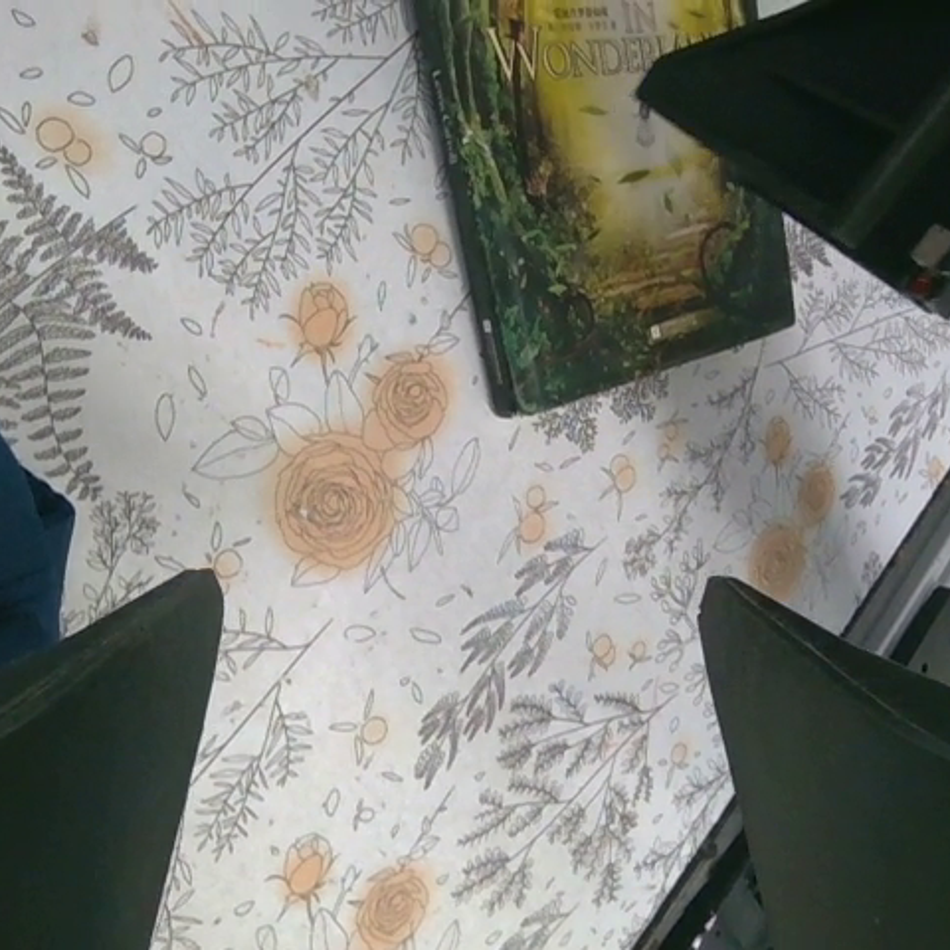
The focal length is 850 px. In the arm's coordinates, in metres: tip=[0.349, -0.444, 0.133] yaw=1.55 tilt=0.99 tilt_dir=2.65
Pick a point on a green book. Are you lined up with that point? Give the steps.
Green book: pixel (604, 198)
Going straight down, the gripper lands at: (235, 537)
Offset right in the image: about 0.124 m
Offset up in the image: about 0.114 m
Image right, in the arm's axes = (cos(yaw), sin(yaw)) = (cos(1.55), sin(1.55)) = (0.021, 1.000)
Image up, in the arm's axes = (-sin(yaw), cos(yaw)) = (-1.000, 0.021)
Move = offset right * image right + offset up * image up = 0.124 * (0.021, 1.000) + 0.114 * (-1.000, 0.021) = (-0.111, 0.126) m
New position = tip + move = (0.349, -0.444) + (-0.111, 0.126) = (0.238, -0.318) m
Distance to move = sqrt((-0.111)^2 + 0.126^2) = 0.168 m
Lined up (within 0.02 m)? 0.168 >= 0.02, so no
